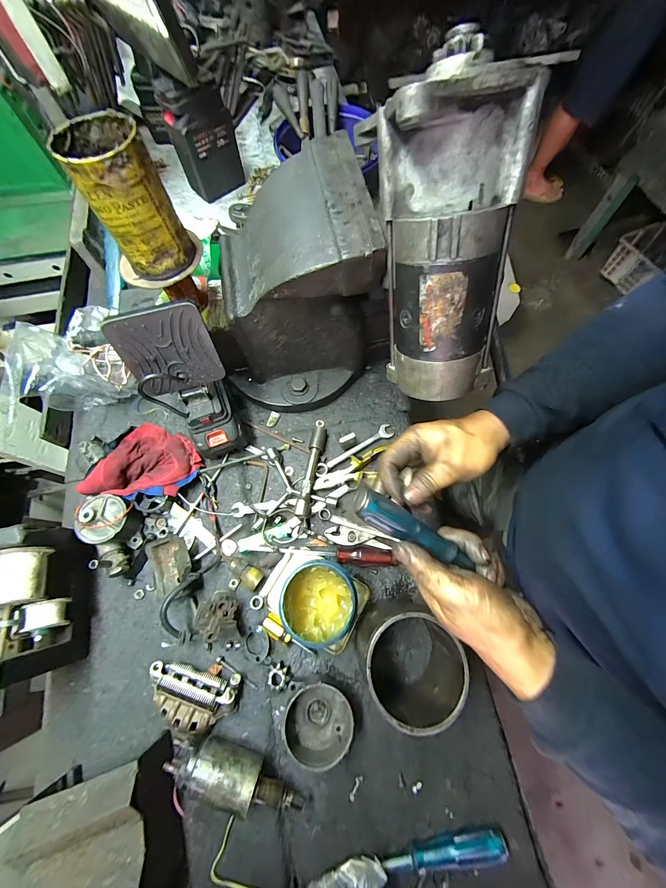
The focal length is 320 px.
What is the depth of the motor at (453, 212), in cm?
25.1
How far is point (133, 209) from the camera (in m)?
0.285
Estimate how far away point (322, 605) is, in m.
0.356
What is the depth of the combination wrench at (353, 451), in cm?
51.5
